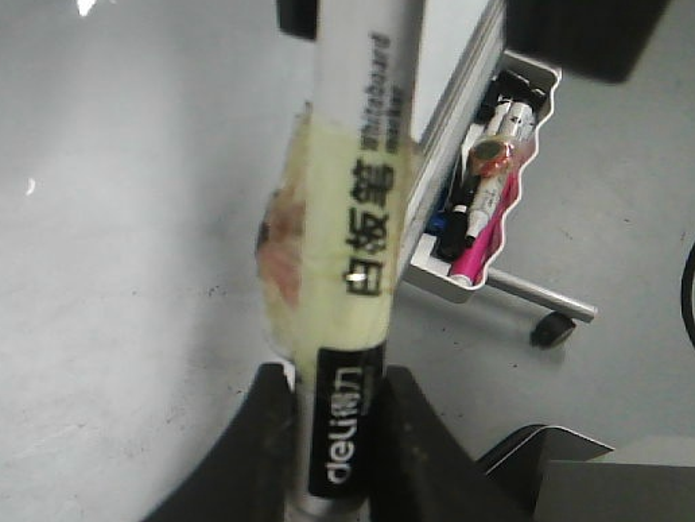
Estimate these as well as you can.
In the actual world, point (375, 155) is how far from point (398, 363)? around 995 mm
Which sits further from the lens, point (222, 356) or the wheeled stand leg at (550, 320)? the wheeled stand leg at (550, 320)
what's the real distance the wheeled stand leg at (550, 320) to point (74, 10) around 1052 mm
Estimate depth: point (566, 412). around 1086 mm
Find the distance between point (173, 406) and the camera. around 182 mm
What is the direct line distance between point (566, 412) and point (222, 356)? around 995 mm
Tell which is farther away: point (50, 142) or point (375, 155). point (50, 142)
